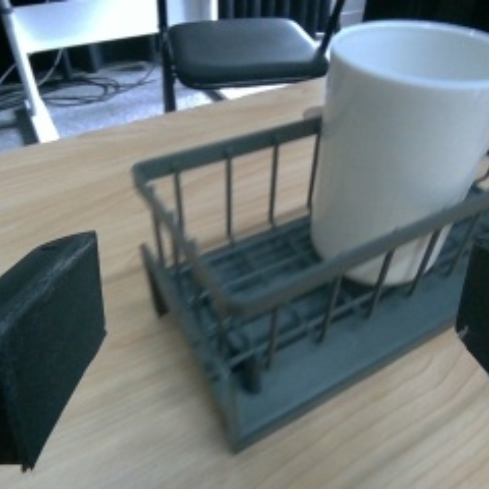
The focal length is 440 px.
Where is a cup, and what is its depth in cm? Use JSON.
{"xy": [416, 147], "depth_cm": 16.2}
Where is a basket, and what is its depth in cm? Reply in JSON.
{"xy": [292, 331], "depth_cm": 21.3}
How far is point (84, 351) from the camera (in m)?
0.090
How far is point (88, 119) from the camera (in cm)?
167.9
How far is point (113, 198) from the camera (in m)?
0.344
